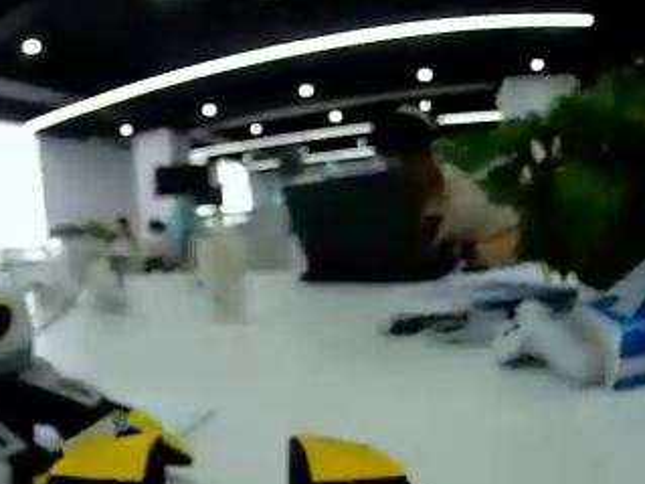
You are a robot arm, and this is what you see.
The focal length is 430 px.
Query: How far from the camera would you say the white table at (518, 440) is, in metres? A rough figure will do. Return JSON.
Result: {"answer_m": 0.24}
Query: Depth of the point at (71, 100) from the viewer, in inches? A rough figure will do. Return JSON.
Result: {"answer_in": 185}
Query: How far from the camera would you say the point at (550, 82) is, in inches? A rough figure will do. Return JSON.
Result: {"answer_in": 214}
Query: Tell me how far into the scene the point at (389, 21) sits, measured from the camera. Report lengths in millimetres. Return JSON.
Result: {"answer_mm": 4103}
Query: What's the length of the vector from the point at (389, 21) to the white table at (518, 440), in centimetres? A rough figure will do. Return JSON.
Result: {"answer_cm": 460}
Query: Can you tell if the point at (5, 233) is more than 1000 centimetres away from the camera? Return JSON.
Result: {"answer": false}
